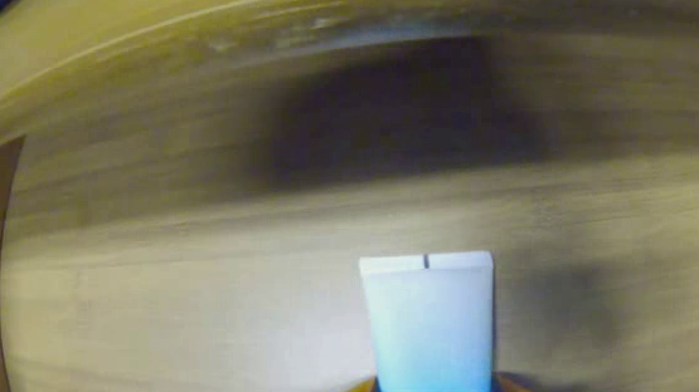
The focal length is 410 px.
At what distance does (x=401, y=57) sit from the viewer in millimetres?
206

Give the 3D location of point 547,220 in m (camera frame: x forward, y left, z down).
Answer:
(0.152, -0.079, 0.010)

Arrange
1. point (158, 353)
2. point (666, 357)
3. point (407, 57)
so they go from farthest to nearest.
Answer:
point (407, 57)
point (158, 353)
point (666, 357)

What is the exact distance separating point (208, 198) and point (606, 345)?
0.187m

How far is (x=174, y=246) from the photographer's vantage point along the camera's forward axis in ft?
0.602

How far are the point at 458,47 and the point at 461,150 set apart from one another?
74mm

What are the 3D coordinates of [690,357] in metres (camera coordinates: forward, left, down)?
(0.111, -0.134, 0.074)

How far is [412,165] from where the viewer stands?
6.92 inches

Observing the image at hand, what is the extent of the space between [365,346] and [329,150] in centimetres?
9.9

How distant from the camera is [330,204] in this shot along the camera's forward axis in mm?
176

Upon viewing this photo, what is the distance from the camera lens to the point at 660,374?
0.112 meters

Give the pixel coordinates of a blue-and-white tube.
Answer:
[430,369]

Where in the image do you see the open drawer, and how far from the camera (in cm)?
(153, 307), 17.3 cm

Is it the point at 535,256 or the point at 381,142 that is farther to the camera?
the point at 381,142

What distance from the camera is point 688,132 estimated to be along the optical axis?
15.3 cm

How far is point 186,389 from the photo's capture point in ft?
0.502

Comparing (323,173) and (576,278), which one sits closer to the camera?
(576,278)

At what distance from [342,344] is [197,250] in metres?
0.082

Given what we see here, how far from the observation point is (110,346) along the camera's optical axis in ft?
0.557
